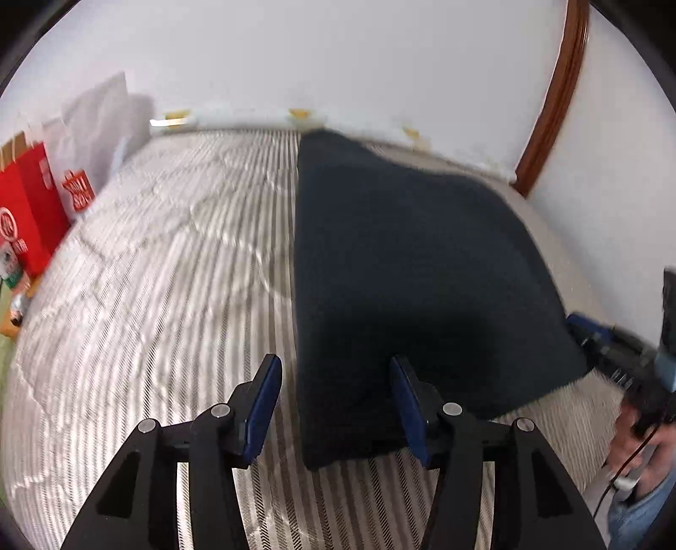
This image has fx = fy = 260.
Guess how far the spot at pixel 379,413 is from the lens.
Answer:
112 millimeters
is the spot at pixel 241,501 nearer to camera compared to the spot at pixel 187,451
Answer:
no
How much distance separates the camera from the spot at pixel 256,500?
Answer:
96 millimeters
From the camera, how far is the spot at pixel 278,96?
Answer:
382 millimeters
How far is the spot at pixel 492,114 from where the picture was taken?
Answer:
428 millimeters
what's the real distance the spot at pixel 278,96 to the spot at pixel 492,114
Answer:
499 millimeters
